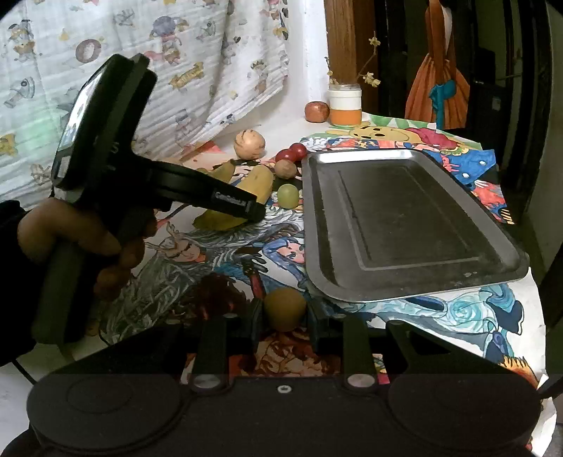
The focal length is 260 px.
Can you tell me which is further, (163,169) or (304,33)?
(304,33)

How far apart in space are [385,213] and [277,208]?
0.119 meters

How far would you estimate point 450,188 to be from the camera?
283 millimetres

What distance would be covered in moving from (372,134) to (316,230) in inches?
16.66

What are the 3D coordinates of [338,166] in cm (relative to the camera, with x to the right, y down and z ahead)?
(8.1, -11.3, 37.8)

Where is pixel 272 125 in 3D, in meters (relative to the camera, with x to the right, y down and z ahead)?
(-0.029, -0.280, 0.589)

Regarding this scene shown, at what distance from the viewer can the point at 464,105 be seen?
0.976 m

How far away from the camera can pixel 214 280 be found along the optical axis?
196 millimetres

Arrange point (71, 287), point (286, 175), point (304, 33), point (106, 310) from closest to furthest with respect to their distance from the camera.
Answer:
point (71, 287) → point (106, 310) → point (286, 175) → point (304, 33)

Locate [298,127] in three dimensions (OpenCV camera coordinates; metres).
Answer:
(0.035, -0.280, 0.601)

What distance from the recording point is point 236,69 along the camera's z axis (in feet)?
1.371

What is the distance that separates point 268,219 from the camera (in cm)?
27.4

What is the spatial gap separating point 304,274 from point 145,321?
0.125 m

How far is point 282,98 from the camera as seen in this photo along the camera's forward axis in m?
0.587

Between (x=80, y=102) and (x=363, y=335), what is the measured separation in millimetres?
178

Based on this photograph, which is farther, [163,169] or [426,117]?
[426,117]

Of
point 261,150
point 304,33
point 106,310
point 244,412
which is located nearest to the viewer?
point 244,412

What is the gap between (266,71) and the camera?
1.522 ft

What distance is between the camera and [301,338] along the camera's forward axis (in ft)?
0.512

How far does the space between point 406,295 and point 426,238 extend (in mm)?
94

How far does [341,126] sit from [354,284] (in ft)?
1.694

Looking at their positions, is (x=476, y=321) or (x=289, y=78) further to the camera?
(x=289, y=78)

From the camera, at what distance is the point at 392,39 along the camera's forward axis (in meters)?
0.631
